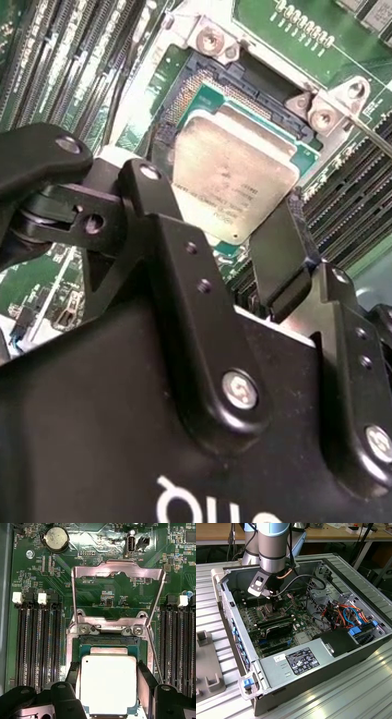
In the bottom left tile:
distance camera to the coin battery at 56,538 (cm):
18
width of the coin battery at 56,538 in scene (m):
0.02
